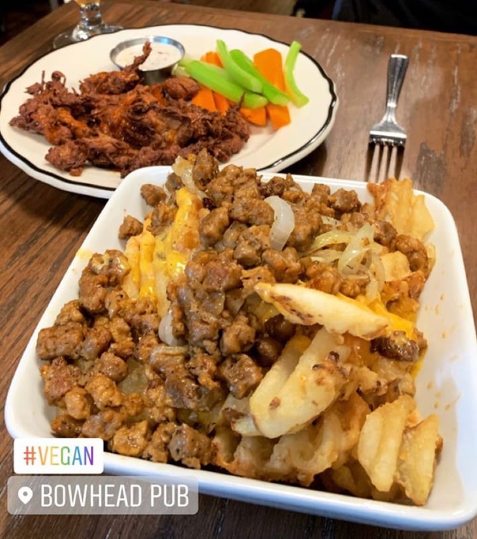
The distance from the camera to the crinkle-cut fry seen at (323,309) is 0.330 m.
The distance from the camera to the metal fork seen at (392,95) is 0.590 m.
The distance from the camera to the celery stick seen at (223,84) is 0.624 m.
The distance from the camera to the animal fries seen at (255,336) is 0.353 m.
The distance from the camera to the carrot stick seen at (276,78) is 0.624 m.
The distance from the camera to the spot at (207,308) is 0.357 m.
